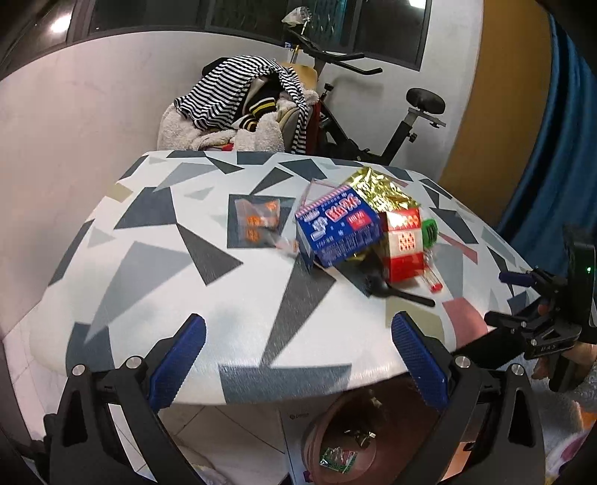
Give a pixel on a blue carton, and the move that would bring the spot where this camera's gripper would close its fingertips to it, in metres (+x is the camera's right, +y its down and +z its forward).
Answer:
[336,231], offset (0.044, -0.053, 0.120)

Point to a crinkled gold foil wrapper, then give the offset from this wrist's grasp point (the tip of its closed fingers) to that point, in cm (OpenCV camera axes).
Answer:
(381, 190), offset (12.2, -11.8, 17.9)

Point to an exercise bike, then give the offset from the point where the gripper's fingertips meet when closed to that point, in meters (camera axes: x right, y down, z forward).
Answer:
[407,119], offset (0.538, -0.660, 0.769)

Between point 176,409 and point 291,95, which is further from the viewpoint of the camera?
point 291,95

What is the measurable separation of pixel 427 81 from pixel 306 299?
1.41 metres

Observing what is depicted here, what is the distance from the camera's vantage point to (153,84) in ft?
2.19

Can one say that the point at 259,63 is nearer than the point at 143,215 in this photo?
No

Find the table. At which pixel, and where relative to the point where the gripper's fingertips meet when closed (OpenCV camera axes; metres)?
[157, 239], offset (-0.191, -0.047, 0.144)

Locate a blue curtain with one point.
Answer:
[556, 123]

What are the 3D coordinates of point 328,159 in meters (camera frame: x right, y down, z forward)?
(0.092, -0.258, 0.630)

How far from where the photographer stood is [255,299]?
0.765 feet

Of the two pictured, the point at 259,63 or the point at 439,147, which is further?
the point at 439,147

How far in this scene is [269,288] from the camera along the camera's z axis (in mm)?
246

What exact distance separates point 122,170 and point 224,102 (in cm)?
55.2

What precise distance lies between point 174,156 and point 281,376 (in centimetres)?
56.6

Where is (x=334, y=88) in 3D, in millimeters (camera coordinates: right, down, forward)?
(248, -1041, 1227)

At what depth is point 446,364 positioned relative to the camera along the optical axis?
0.211 feet

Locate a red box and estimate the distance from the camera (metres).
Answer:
(405, 246), 0.260 metres

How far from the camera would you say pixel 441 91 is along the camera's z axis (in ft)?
2.90

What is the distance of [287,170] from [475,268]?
1.481 feet

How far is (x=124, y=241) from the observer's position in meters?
0.26

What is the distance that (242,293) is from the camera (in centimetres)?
23.5

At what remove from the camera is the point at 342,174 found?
0.54 m
